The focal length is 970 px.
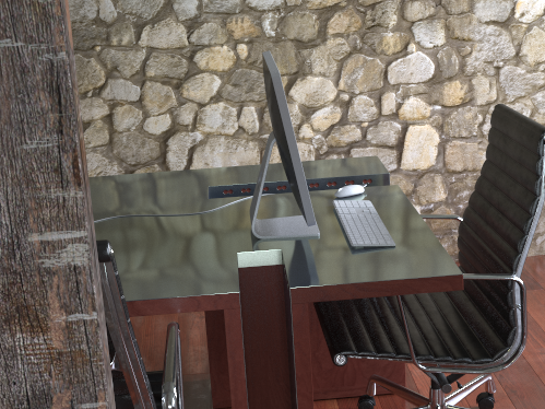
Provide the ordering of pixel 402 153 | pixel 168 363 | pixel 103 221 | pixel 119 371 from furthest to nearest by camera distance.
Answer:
pixel 402 153 > pixel 103 221 > pixel 168 363 > pixel 119 371

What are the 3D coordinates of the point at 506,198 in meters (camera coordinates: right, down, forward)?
(0.66, -0.02, 2.71)

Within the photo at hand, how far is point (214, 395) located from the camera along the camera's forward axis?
3.29 m

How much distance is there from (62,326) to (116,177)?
2.06 m

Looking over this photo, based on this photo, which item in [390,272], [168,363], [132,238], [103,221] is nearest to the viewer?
[168,363]

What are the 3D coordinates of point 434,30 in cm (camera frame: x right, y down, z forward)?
(71, -77, 426)

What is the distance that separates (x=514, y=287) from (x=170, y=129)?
2160mm

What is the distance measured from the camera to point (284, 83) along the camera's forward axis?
429cm

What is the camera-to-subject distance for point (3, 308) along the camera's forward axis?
1474 mm

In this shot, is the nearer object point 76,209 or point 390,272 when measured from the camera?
point 76,209

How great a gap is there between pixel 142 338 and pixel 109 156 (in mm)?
884

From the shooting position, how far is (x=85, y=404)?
5.00 feet

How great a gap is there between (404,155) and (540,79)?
27.5 inches

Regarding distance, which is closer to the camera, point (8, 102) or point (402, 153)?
point (8, 102)

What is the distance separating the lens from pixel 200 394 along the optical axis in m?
3.43

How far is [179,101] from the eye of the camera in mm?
4296

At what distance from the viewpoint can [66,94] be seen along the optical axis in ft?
4.57

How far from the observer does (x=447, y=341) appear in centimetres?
267

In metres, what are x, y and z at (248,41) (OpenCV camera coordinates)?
(-0.11, -0.72, 4.25)

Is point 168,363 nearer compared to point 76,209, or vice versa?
point 76,209

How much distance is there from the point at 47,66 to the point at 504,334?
164cm

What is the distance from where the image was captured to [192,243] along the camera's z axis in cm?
270

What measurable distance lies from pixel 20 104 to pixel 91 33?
9.52 feet
